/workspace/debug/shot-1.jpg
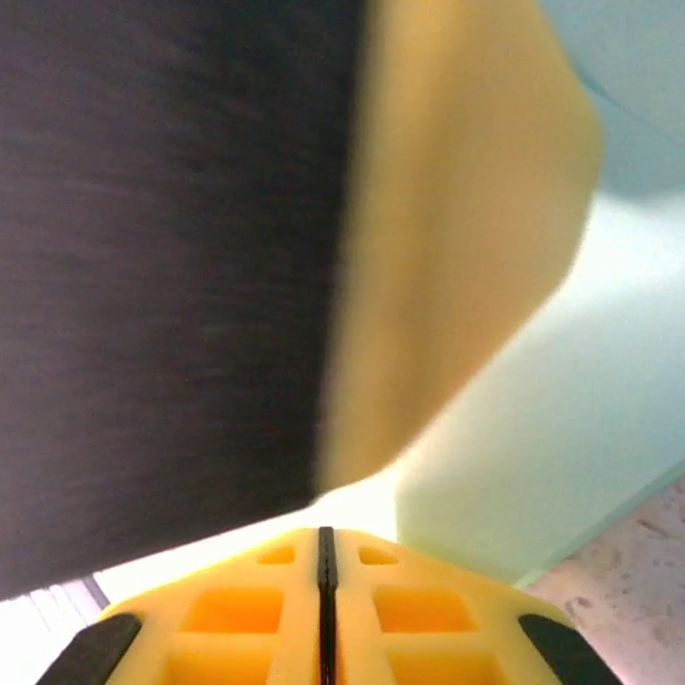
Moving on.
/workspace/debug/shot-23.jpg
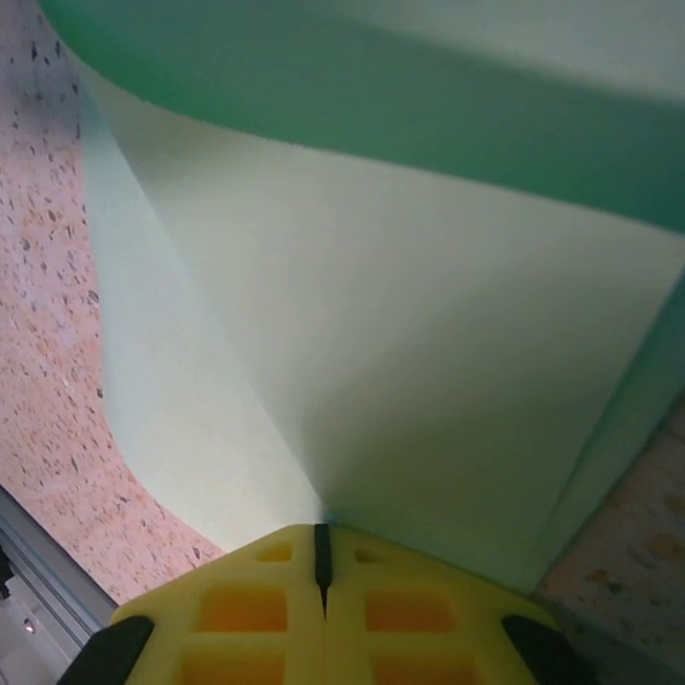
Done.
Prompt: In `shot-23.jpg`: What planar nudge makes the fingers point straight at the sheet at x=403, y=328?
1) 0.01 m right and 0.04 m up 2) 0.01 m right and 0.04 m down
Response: 1) 0.01 m right and 0.04 m up

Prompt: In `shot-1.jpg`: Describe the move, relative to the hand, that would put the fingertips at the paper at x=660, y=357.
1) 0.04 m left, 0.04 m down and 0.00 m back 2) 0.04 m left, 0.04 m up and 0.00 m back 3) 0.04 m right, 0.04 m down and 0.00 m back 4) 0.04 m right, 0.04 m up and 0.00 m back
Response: 4) 0.04 m right, 0.04 m up and 0.00 m back

